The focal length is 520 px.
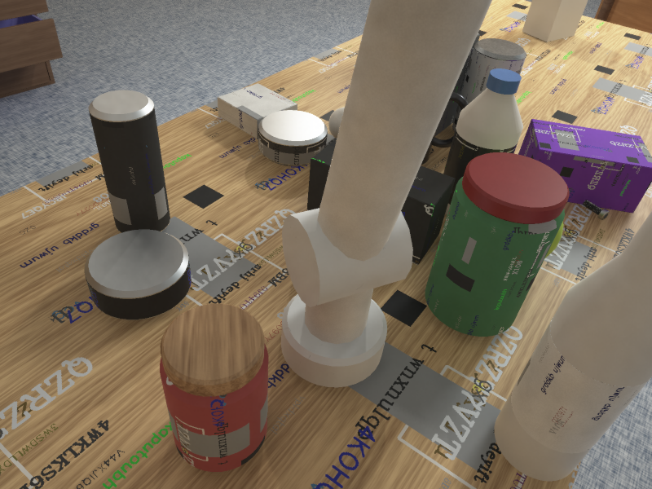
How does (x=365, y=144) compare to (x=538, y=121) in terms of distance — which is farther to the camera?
(x=538, y=121)

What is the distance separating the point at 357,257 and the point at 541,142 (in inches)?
14.87

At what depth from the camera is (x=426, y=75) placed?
8.90 inches

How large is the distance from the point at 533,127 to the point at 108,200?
497 mm

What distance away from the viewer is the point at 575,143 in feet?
1.998

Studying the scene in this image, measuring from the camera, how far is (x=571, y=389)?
0.995ft

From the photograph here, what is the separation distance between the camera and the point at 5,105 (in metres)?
1.919

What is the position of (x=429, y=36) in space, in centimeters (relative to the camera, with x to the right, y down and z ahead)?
(4.2, -8.4, 21.1)

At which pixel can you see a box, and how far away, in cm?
(592, 162), 58.9 cm

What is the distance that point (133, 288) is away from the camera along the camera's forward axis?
0.420 meters

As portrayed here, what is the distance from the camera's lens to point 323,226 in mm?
327

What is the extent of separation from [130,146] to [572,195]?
491 mm

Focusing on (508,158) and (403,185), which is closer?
(403,185)

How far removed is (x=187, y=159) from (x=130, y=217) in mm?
156

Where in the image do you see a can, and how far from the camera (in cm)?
(131, 159), 45.4 cm

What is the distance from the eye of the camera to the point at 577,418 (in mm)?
313

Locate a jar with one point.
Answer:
(495, 241)

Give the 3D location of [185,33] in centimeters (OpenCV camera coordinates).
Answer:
(-69.9, -105.1, 259.6)

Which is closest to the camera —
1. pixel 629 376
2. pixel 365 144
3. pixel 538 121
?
pixel 365 144

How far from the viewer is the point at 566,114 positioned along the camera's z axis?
80.9 centimetres
